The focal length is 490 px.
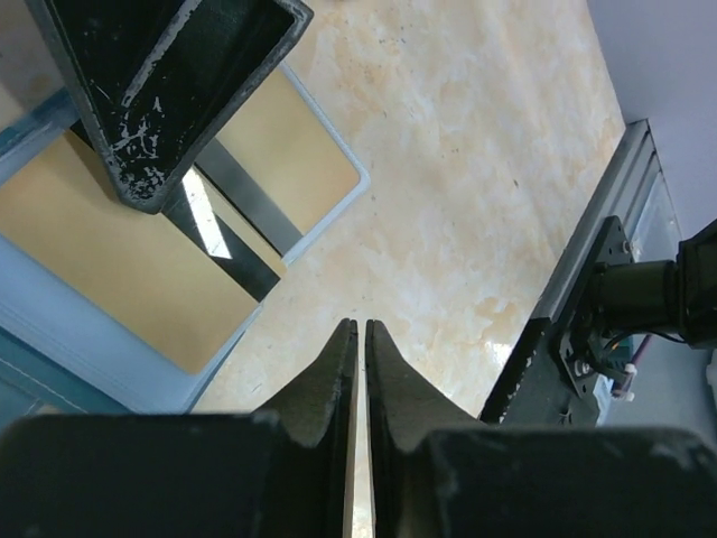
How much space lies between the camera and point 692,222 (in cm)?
66.2

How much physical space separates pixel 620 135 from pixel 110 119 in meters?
0.57

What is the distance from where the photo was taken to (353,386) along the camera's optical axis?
9.6cm

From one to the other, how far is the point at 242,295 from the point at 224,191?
1.56 inches

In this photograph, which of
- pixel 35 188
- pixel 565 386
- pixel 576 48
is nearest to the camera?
pixel 35 188

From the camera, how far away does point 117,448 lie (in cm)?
3.2

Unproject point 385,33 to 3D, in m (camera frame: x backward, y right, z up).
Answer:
(-0.279, 0.016, 0.136)

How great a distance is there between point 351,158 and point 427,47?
0.14m

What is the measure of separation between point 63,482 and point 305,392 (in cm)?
6.0

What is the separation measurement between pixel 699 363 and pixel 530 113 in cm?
51.8

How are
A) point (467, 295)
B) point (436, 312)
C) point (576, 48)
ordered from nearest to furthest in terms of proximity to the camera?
point (436, 312) → point (467, 295) → point (576, 48)

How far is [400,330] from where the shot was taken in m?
0.26

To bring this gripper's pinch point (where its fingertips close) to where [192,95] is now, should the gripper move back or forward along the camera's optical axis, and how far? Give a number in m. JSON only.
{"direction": "back", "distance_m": 0.022}

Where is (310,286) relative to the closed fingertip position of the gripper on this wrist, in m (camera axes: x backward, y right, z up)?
(-0.076, -0.023, 0.011)

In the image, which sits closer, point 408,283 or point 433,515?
point 433,515

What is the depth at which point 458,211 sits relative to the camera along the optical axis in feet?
1.03

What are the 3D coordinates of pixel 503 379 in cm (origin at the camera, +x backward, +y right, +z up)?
(-34.0, 10.2, -7.8)

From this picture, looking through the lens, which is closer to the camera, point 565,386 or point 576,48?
point 565,386

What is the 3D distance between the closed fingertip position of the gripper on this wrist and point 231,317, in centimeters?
5.8

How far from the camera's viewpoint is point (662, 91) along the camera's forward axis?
588 millimetres

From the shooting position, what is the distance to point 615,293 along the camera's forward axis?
1.330 ft

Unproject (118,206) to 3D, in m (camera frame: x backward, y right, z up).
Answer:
(-0.157, -0.078, 0.020)

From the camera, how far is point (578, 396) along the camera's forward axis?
0.39 meters

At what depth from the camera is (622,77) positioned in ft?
1.98

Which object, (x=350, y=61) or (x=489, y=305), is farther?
(x=489, y=305)

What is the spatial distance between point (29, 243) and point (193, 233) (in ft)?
0.16

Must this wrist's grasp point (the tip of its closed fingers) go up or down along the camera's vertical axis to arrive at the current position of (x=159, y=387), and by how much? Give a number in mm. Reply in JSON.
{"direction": "down", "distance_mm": 21}
